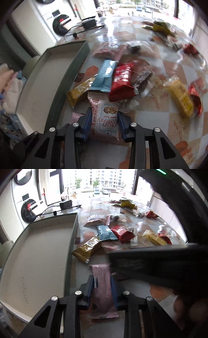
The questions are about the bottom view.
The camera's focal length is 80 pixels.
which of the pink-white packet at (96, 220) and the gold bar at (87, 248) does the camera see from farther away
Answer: the pink-white packet
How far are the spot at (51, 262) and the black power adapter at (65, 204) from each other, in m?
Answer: about 0.364 metres
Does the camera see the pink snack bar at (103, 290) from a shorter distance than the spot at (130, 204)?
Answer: yes
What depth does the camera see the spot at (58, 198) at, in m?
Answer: about 1.265 metres
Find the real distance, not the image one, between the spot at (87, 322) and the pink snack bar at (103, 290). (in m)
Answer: about 0.059 metres
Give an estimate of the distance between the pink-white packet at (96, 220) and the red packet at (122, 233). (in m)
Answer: about 0.109 metres
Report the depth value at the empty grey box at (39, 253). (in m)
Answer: about 0.156 metres
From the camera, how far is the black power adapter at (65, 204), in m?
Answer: about 0.330 metres
